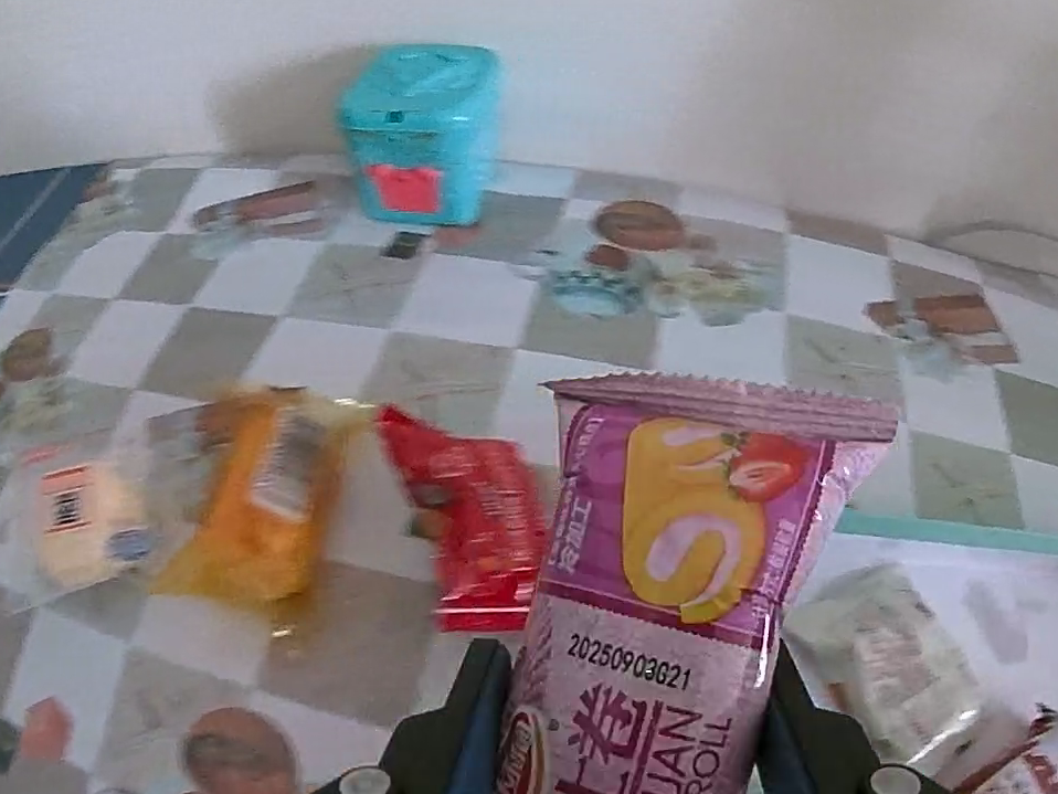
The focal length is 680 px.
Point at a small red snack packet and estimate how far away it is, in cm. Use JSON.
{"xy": [473, 485], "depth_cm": 21.9}
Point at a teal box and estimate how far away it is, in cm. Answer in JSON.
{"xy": [418, 116], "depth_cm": 29.1}
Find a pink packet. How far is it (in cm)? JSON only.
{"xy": [700, 505], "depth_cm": 10.3}
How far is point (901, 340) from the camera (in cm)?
35.5
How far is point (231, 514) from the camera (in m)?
0.217
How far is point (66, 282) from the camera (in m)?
0.324
